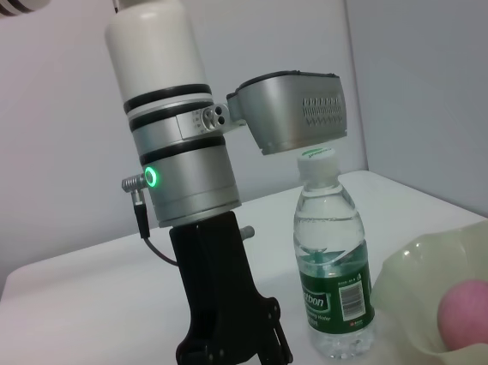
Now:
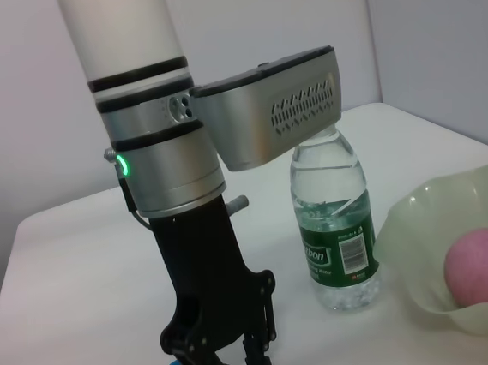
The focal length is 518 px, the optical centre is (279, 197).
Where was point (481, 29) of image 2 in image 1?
[462, 104]
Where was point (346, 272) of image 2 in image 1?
[344, 319]
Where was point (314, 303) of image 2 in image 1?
[311, 352]
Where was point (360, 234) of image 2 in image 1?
[359, 281]
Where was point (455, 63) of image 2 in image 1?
[438, 134]
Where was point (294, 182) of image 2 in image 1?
[298, 229]
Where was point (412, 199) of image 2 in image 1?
[406, 252]
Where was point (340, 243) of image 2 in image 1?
[340, 289]
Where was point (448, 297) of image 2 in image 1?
[441, 346]
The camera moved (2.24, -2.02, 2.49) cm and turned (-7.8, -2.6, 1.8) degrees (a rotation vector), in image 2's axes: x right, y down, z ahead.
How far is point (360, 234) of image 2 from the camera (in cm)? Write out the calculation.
Same point in image 1: (359, 281)
Lens distortion: small
Without the rotation = (359, 281) rotated by (7.8, 2.6, -1.8) degrees = (384, 207)
Shift in y = 207 - 234 = -27 px
Pixels from centre = 207 - 197 = 10 px
Depth = (focal length * move down - pixels from centre * move ahead) / shift = (518 * (-2.02) - 10 * 2.49) / (-27) = (-1046.36 - 24.9) / (-27) = -1071.26 / (-27) = 39.7 cm
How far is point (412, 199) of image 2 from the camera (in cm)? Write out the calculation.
Same point in image 1: (406, 252)
Lens distortion: small
Without the rotation = (406, 252) rotated by (7.8, 2.6, -1.8) degrees = (431, 177)
Shift in y = 177 - 199 = -22 px
Pixels from centre = 177 - 197 = -20 px
Depth = (focal length * move down - pixels from centre * move ahead) / shift = (518 * (-2.02) - (-20) * 2.49) / (-22) = (-1046.36 - (-49.8)) / (-22) = -996.56 / (-22) = 45.3 cm
